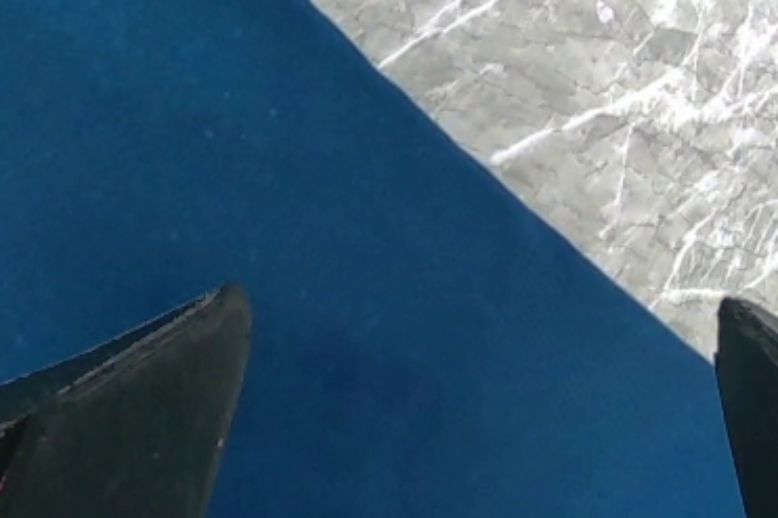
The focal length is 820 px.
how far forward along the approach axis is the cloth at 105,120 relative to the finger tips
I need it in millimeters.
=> 63 millimeters
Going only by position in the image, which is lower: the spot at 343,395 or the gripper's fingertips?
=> the spot at 343,395
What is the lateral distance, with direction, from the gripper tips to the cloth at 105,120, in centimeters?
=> left by 9.4 centimeters
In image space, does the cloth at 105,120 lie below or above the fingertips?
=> above
